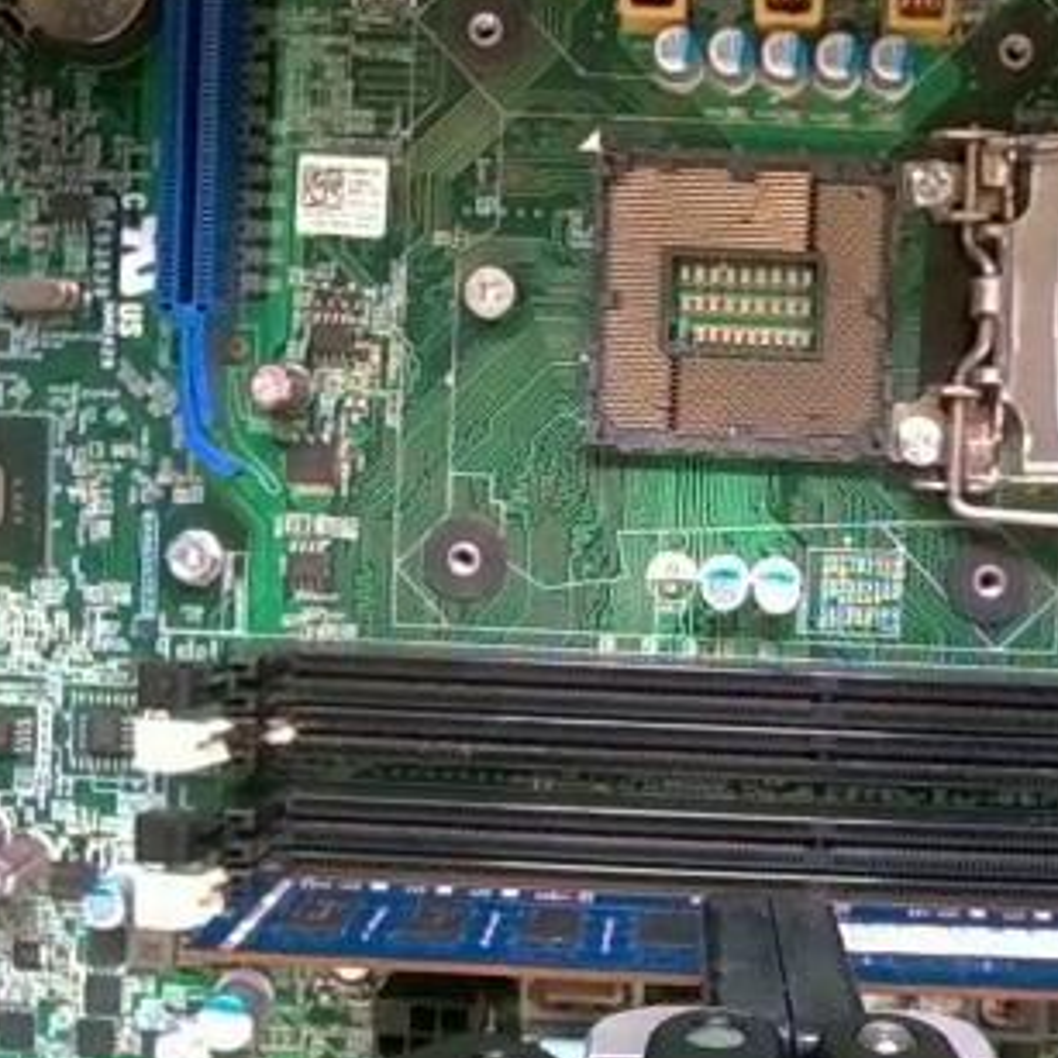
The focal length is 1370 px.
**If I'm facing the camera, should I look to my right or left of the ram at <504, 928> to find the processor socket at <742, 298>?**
left

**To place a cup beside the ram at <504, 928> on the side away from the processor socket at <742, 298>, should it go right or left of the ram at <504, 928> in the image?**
left

